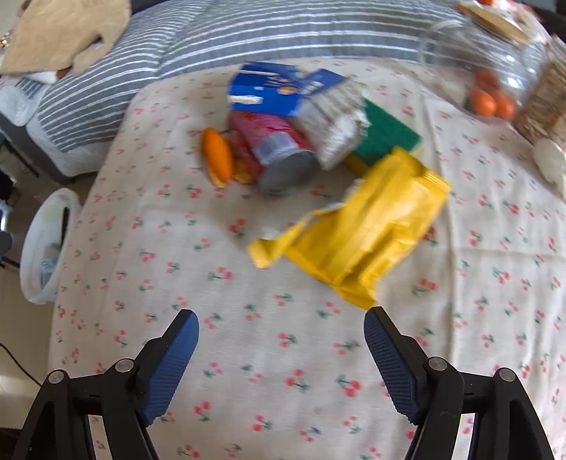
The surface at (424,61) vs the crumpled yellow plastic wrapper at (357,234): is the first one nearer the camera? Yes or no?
no
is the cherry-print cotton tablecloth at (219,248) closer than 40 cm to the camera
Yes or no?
yes
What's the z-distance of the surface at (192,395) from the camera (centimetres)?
approx. 15.5 cm
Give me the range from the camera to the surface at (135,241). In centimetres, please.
approx. 22.7 cm
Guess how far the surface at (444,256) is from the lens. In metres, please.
approx. 0.173 m
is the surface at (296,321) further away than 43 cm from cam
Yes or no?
no
